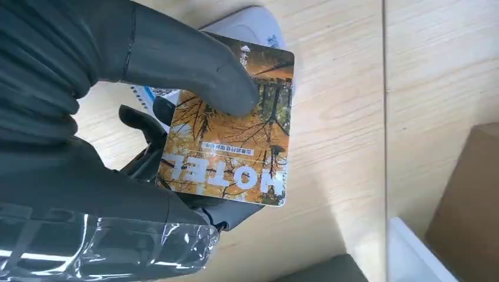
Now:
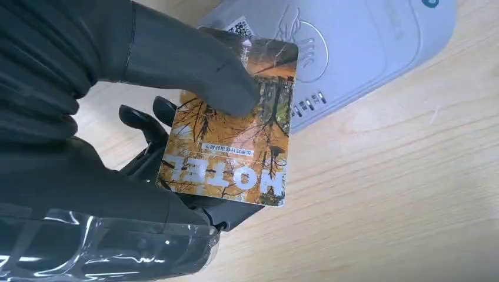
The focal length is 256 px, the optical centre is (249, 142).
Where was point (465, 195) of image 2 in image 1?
[317, 184]
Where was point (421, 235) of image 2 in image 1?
[293, 213]
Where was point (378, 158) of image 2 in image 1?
hidden
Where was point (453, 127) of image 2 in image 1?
[308, 142]
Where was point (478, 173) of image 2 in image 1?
[323, 170]
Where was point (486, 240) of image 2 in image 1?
[330, 214]
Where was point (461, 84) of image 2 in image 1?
[310, 117]
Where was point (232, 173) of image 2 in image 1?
moved
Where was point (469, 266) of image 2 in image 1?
[321, 233]
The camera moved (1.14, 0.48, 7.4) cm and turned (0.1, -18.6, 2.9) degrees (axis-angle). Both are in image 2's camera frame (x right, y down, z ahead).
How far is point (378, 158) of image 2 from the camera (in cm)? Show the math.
Same point in image 1: hidden, so can't triangulate
Estimated depth ≈ 18.9 cm
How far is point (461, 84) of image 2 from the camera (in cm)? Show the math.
Same point in image 1: (310, 117)
Lens distortion: small
With the camera's turn undone = (310, 117) rotated by (-0.1, 18.6, -2.9) degrees = (407, 108)
Parallax in x = 407 - 461 = -54 px
Pixels from centre = 407 - 249 = 158 px
Depth = (focal length · move right - pixels from centre · move ahead) / parallax = (256 · 1.14 - 158 · 7.4) / (-54) = (291.84 - 1169.2) / (-54) = -877.36 / (-54) = 16.2 cm
